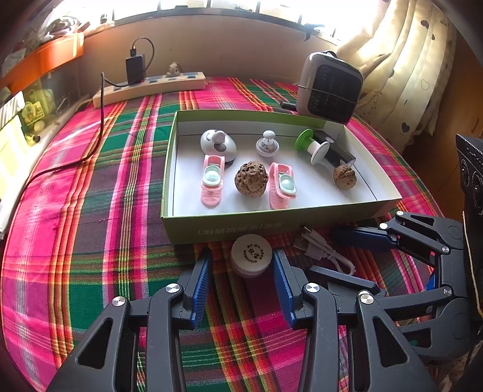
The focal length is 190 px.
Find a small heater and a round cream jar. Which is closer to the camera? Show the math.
Small heater: at (330, 87), depth: about 23.8 cm
Round cream jar: at (251, 256), depth: about 11.2 cm
Compare the depths: 11.2 < 23.8
Closer to the camera: round cream jar
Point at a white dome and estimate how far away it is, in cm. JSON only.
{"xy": [217, 144], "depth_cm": 17.3}
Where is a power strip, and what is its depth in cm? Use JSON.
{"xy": [150, 86], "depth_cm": 28.6}
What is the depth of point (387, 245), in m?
0.110
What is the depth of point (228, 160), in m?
0.180
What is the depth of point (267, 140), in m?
0.189
